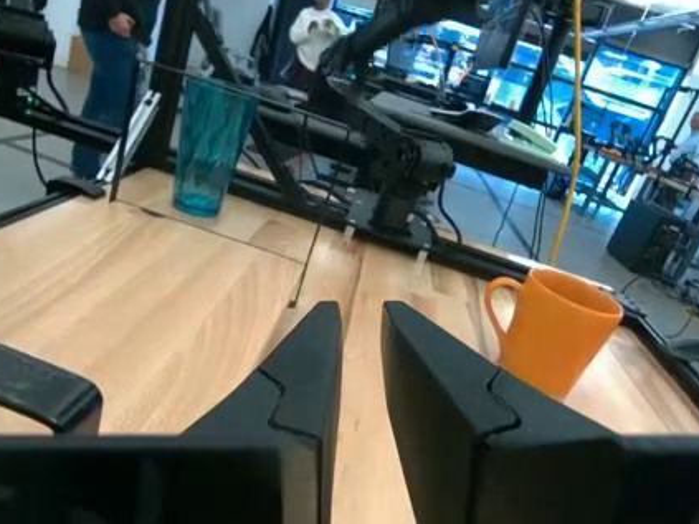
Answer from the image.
Give me the range from the camera to the orange mug @ [562, 329]. (in millimetres) Just the number.

472

Determine whether the orange mug @ [562, 329] is positioned to the right of the gripper in the frame.

Yes.

wrist cam says up or down from the tool axis for the orange mug @ [562, 329]?

down

